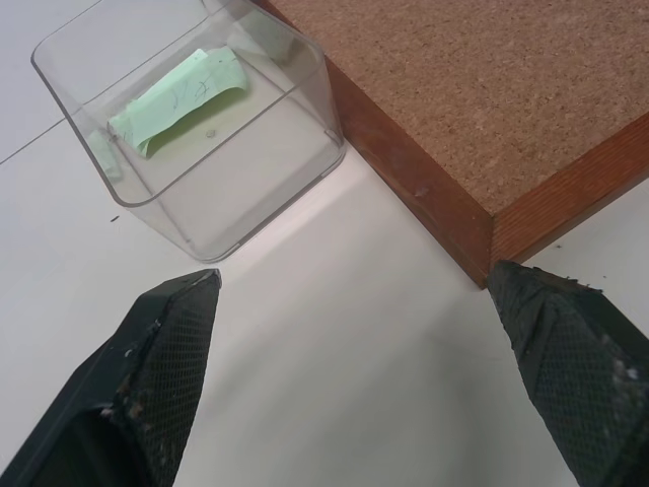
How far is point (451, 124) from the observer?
17.5 cm

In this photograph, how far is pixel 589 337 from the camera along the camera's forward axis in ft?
0.214

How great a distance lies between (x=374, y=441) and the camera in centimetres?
14.0

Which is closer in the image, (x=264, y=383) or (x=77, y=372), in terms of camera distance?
(x=77, y=372)

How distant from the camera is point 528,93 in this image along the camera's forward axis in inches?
6.70

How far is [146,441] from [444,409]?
4.17 inches

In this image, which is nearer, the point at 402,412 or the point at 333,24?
the point at 402,412

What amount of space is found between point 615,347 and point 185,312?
74 mm

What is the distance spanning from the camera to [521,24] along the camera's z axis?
18.9cm

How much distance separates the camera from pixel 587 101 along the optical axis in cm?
16.1

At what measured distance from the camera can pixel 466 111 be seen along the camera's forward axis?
0.176m

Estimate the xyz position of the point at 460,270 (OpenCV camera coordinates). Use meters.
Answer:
(0.054, 0.010, 0.159)

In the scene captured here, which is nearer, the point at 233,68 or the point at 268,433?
the point at 268,433

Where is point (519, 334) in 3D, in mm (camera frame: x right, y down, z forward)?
(42, 19, 85)

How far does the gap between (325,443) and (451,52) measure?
184 mm

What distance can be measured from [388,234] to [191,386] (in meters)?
0.115

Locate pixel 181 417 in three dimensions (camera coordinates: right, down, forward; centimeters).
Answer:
(-2.6, 3.2, 7.3)

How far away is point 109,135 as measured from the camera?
0.786 ft

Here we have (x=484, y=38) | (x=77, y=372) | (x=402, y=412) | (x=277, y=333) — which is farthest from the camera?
(x=484, y=38)

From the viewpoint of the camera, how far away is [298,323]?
170 mm

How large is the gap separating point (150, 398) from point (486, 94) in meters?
0.176

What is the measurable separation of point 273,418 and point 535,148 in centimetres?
14.8

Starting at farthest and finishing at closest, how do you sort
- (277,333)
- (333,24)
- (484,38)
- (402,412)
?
(333,24)
(484,38)
(277,333)
(402,412)
